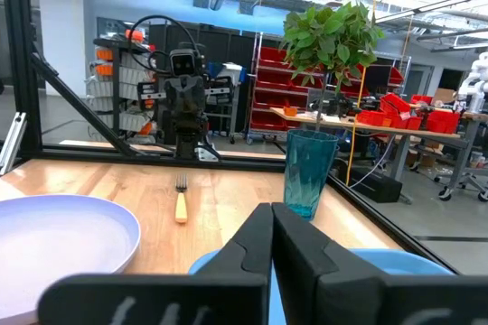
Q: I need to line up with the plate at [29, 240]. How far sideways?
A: Left 11.1 in.
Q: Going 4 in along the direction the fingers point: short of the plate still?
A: Yes.
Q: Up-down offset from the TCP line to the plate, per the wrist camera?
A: Down 6.6 in.
